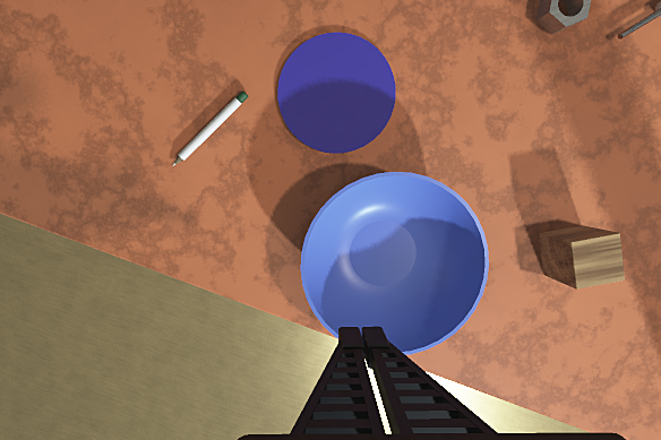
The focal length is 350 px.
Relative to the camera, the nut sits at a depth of 29.8 centimetres.
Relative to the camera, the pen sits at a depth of 30.6 centimetres.
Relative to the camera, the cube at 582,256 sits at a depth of 28.6 centimetres.
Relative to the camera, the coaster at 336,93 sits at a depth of 30.7 centimetres.
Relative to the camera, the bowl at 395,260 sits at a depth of 32.2 centimetres.
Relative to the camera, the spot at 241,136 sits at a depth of 31.4 centimetres.
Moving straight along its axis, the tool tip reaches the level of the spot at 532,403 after 18.4 centimetres.
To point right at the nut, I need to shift 20.0 centimetres right and 21.3 centimetres up.
